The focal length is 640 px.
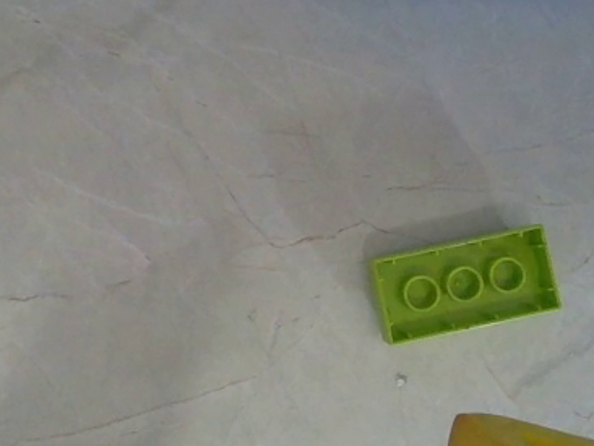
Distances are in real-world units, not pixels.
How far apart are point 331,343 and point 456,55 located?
12.1 centimetres

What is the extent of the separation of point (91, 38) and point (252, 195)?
0.284 ft

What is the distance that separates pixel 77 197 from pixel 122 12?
0.074 meters

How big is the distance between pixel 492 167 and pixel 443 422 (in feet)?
0.322

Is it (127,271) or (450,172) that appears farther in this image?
(450,172)

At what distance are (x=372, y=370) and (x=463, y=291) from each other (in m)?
0.044

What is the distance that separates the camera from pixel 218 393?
238mm

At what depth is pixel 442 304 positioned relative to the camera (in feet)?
0.795

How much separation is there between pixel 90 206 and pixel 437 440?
6.19 inches

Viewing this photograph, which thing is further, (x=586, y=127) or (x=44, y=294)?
(x=586, y=127)

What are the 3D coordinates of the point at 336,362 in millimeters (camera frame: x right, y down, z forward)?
(14, 52, 245)

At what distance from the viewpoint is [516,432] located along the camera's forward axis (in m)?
0.088

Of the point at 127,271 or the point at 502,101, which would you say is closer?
the point at 127,271

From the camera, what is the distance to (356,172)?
249mm

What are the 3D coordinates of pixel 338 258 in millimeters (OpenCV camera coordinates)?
(15, 13, 247)

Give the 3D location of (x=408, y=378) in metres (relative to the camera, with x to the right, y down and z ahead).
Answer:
(0.041, 0.058, 0.249)

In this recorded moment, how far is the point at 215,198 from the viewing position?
0.240m

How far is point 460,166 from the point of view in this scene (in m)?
0.255

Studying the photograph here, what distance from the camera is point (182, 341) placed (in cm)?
23.7

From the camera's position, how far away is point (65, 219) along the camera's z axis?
9.10 inches

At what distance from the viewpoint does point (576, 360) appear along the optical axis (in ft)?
0.850
